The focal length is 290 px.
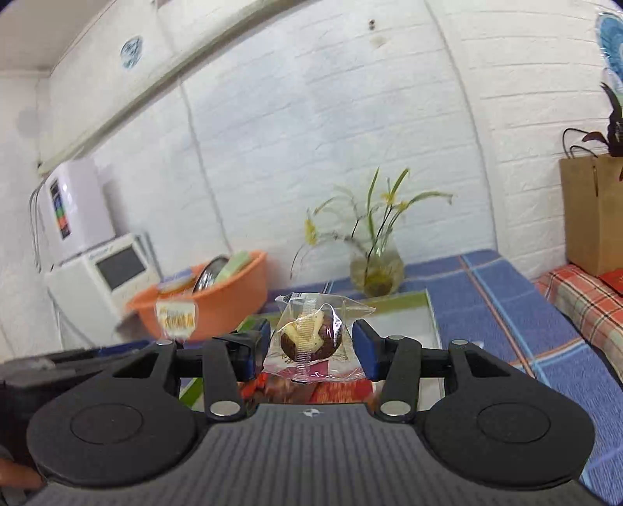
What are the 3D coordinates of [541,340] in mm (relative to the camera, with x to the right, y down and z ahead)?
(279, 107, 261)

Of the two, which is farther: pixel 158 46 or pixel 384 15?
pixel 158 46

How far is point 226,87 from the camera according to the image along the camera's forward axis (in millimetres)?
616

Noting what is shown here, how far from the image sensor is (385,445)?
0.142 feet

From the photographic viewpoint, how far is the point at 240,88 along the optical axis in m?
0.61

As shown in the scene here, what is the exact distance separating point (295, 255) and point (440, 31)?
643mm

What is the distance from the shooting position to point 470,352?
0.08 m

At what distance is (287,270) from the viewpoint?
0.73 meters

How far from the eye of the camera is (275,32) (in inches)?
21.41

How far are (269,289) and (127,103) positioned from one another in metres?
0.70

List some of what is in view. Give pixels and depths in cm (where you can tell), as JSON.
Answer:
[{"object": "green box", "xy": [405, 303], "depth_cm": 36.7}, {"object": "clear-wrapped chocolate cake", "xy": [309, 336]}]

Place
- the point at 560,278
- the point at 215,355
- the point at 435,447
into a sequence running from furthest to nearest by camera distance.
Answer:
1. the point at 560,278
2. the point at 215,355
3. the point at 435,447

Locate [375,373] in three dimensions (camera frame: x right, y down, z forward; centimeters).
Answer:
(2.2, 4.3, 9.6)

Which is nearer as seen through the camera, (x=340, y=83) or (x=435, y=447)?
(x=435, y=447)

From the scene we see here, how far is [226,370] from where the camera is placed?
7.3 centimetres

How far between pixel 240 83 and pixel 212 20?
24.0cm

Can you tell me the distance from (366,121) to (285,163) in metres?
0.21

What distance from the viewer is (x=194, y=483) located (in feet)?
0.11
